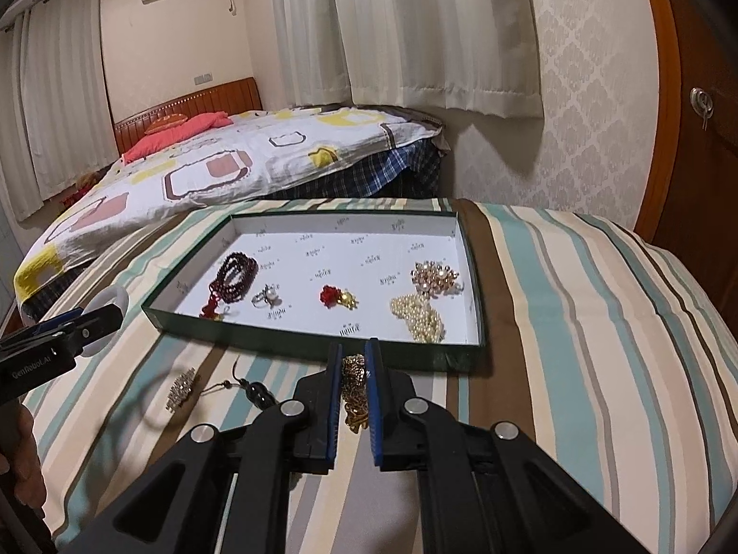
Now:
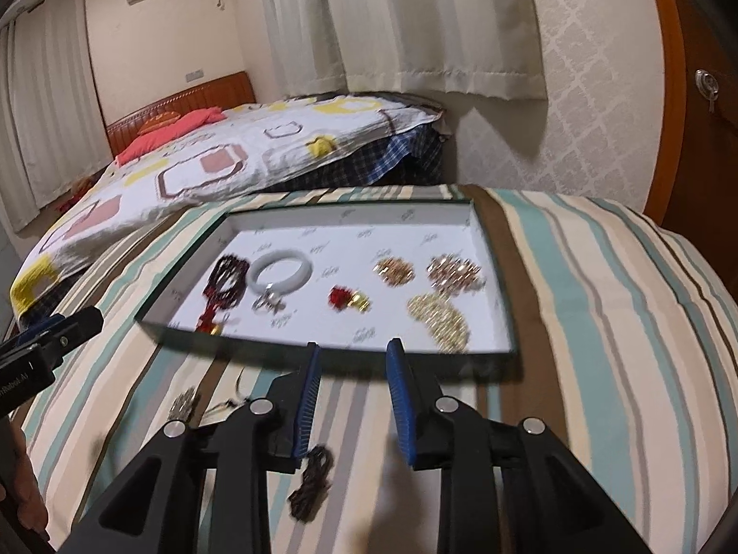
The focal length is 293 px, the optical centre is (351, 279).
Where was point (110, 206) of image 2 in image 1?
[117, 203]
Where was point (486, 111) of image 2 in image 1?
[484, 128]
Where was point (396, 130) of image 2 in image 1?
[396, 144]
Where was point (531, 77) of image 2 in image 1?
[529, 95]
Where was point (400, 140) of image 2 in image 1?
[399, 153]
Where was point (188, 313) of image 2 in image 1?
[191, 304]
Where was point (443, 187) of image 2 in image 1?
[434, 200]
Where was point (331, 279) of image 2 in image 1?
[323, 280]
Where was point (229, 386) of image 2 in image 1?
[226, 369]
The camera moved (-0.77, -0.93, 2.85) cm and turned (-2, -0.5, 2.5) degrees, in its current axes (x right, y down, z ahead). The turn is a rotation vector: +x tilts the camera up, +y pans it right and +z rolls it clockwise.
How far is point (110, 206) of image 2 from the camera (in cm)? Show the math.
In image 1: (117, 203)
Lens distortion: too large to triangulate
Depth ≈ 57.6 cm
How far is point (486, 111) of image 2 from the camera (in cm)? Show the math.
In image 1: (484, 128)
Lens distortion: too large to triangulate
Depth ≈ 72.5 cm
